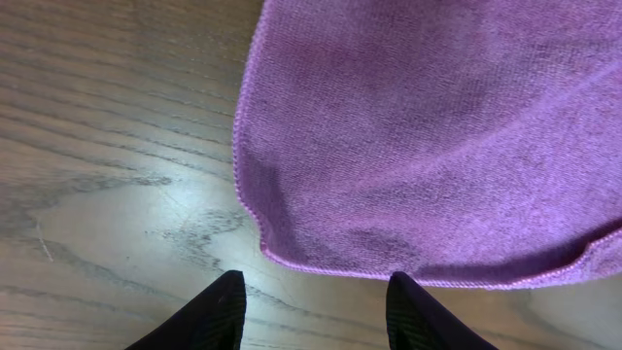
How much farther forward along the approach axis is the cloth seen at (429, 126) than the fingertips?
90 millimetres.
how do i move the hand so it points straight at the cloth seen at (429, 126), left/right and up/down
Right: 61 millimetres / up: 22 millimetres.
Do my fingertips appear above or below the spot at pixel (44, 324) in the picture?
Above.
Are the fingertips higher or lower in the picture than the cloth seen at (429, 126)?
Lower.
